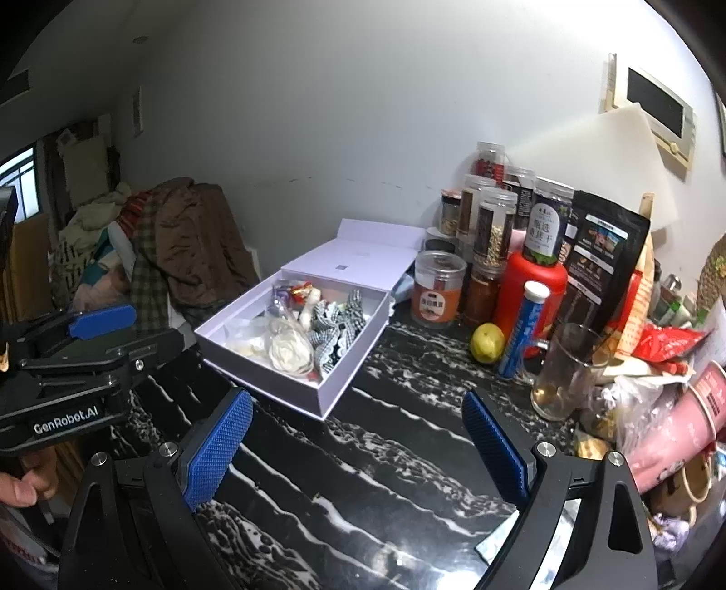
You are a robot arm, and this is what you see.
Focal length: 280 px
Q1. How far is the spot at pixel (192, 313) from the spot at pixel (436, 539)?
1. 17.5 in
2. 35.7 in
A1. 2

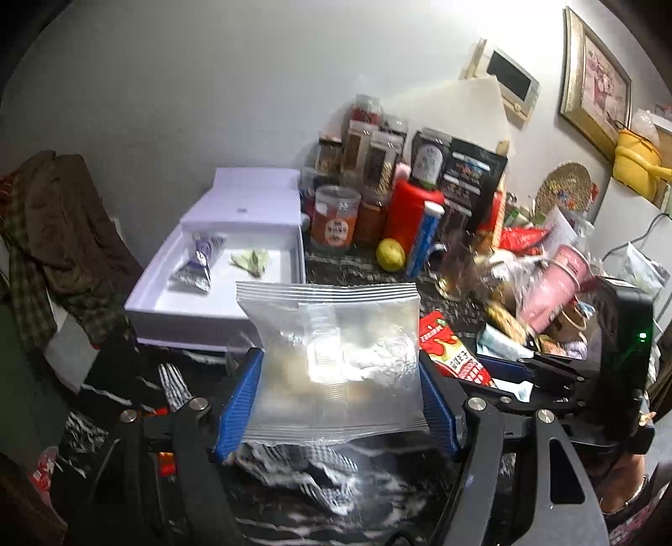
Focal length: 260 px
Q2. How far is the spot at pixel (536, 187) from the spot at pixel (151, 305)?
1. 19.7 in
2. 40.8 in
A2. 2

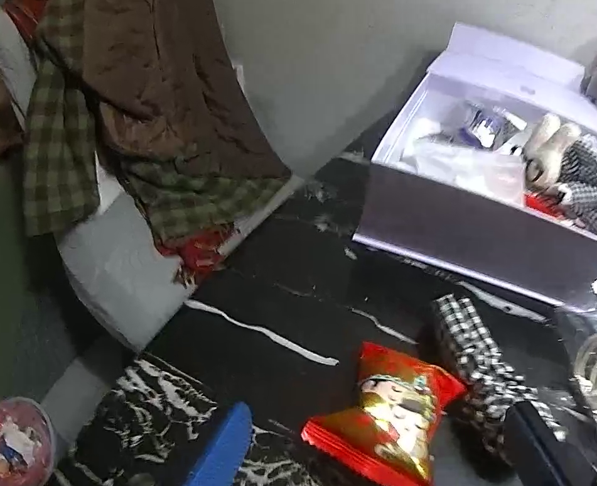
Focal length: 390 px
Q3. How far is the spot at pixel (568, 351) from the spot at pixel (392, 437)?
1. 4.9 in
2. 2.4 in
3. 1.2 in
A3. 1

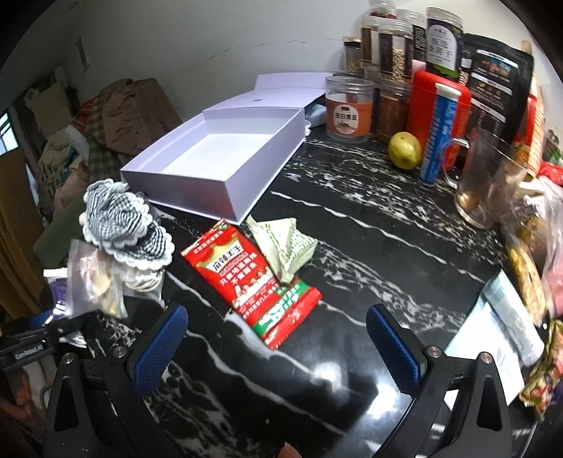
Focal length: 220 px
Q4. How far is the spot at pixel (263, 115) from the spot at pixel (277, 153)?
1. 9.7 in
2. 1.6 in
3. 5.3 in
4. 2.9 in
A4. 3

